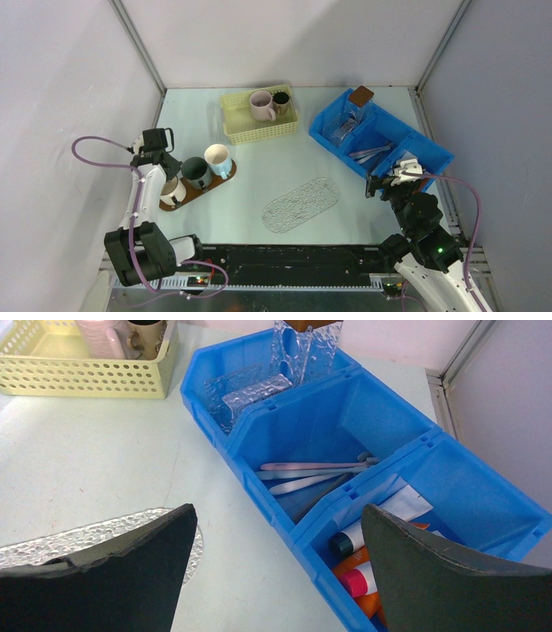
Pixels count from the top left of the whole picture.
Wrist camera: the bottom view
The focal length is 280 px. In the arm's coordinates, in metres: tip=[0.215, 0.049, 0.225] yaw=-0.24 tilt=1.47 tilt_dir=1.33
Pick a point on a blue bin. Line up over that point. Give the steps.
Blue bin: pixel (261, 424)
Spot straight below the gripper: (267, 594)
Offset right in the picture ≈ -0.015 m
Offset up in the picture ≈ 0.186 m
Picture right, in the arm's axes = (cos(yaw), sin(yaw)) = (cos(-0.24), sin(-0.24)) = (0.971, -0.238)
Picture up, in the arm's axes = (-sin(yaw), cos(yaw)) = (0.238, 0.971)
Move = offset right × picture right + offset up × picture up = -0.015 × (0.971, -0.238) + 0.186 × (0.238, 0.971) = (0.030, 0.184) m
Goal = tip + move = (0.215, 0.049) + (0.030, 0.184) = (0.245, 0.233) m
Distance to move = √(0.030² + 0.184²) = 0.186 m
Already lined up (within 0.02 m)? 0.186 ≥ 0.02, so no
